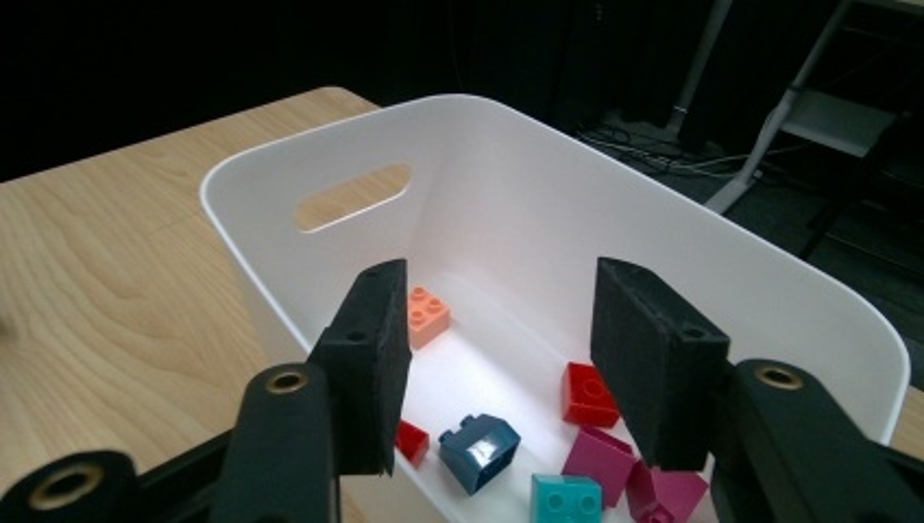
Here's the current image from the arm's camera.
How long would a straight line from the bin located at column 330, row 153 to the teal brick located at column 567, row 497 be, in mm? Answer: 214 mm
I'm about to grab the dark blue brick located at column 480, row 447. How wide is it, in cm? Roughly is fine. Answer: 4 cm
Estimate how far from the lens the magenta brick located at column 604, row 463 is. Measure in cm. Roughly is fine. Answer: 25 cm
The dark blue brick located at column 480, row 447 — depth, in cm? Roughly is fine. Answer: 25 cm
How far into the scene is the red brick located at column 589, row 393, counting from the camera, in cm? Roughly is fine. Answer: 28 cm
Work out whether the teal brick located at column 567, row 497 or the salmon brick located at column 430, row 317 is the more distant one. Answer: the salmon brick
